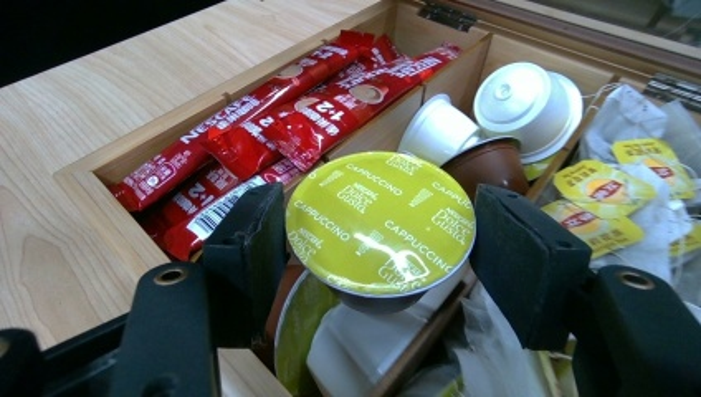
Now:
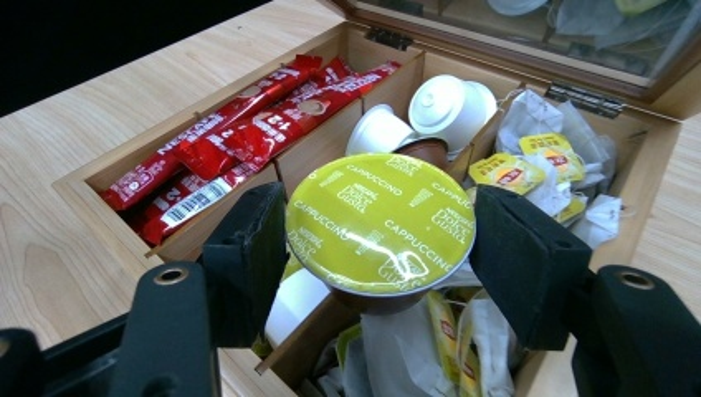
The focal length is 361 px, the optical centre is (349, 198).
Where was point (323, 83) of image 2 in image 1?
[371, 66]
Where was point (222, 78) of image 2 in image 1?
[244, 55]
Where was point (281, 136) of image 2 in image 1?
[334, 128]
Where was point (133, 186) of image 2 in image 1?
[151, 181]
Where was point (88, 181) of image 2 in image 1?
[97, 172]
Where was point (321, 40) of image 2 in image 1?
[367, 15]
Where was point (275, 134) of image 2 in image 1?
[326, 125]
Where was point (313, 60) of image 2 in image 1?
[362, 37]
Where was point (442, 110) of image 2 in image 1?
[521, 104]
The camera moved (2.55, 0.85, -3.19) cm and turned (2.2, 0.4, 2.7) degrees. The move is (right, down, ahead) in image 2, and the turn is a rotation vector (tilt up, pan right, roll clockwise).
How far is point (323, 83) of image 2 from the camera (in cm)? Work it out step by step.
In image 1: (371, 66)
Lens distortion: small
Corrected for the turn = (371, 66) rotated by (-2.2, -0.4, -2.7) degrees = (362, 81)
Parallax in x = 362 - 323 = 39 px
Pixels from centre = 362 - 349 = 13 px
Depth = (focal length * move right - pixels from centre * move ahead) / parallax = (361 * 2.55 - 13 * (-3.19)) / 39 = (920.55 - (-41.47)) / 39 = 962.02 / 39 = 24.7 cm
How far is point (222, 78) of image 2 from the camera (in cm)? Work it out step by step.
In image 1: (244, 55)
Lens distortion: small
Corrected for the turn = (244, 55) rotated by (-2.2, -0.4, -2.7) degrees = (237, 76)
Parallax in x = 237 - 222 = 15 px
Pixels from centre = 237 - 349 = -112 px
Depth = (focal length * move right - pixels from centre * move ahead) / parallax = (361 * 2.55 - (-112) * (-3.19)) / 15 = (920.55 - 357.28) / 15 = 563.27 / 15 = 37.6 cm
